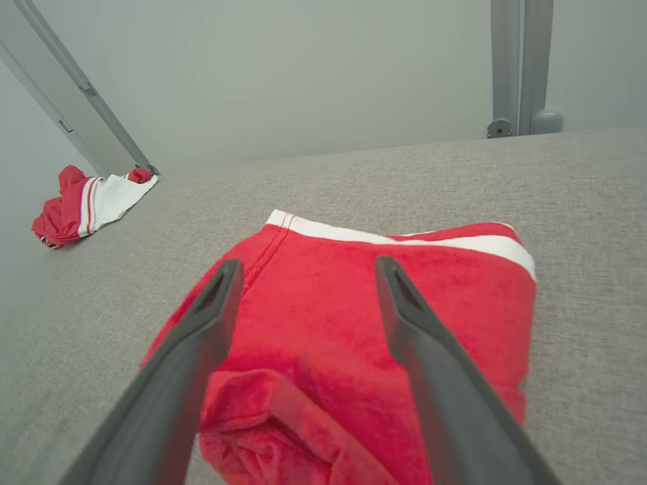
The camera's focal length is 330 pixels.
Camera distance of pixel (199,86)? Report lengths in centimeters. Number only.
73.6
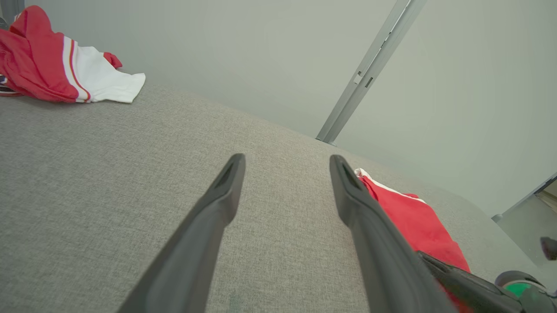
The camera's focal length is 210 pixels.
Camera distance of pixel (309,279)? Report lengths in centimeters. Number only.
19.1
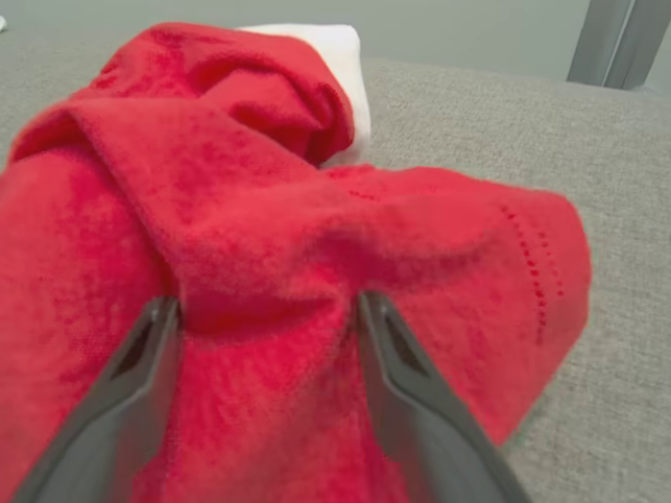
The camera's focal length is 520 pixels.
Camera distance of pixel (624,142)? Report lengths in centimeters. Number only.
25.2
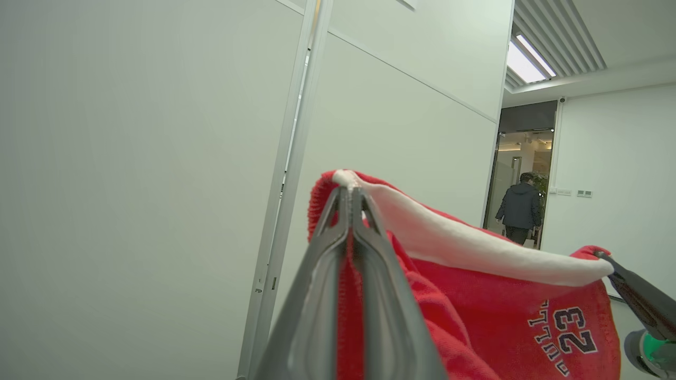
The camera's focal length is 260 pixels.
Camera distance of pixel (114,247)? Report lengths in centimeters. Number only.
51.9
